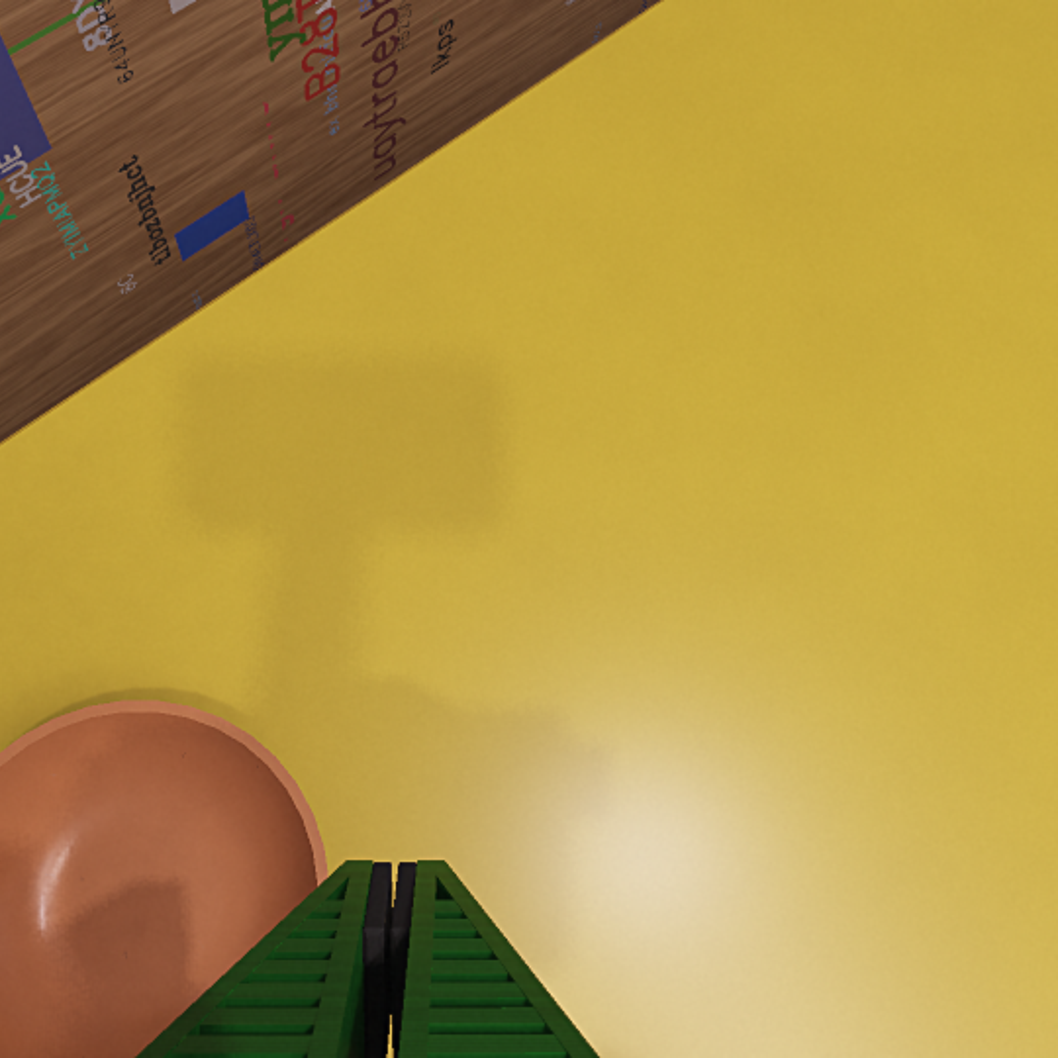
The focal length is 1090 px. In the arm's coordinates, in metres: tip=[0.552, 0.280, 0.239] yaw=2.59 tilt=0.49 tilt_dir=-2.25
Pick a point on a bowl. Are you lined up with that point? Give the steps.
Bowl: pixel (104, 880)
Going straight down, the gripper lands at: (386, 893)
Error right in the image ~ -0.077 m
Error up in the image ~ 0.003 m
Image right, in the arm's axes = (cos(yaw), sin(yaw)) = (cos(2.59), sin(2.59)) = (-0.852, 0.524)
Image up, in the arm's axes = (-sin(yaw), cos(yaw)) = (-0.524, -0.852)
Move = error right * image right + error up * image up = -0.077 * (-0.852, 0.524) + 0.003 * (-0.524, -0.852) = (0.064, -0.043) m
New position = tip + move = (0.552, 0.280) + (0.064, -0.043) = (0.616, 0.237) m
Distance to move = sqrt(0.064**2 + (-0.043)**2) = 0.077 m
Lined up (within 0.02 m)? 0.077 >= 0.02, so no
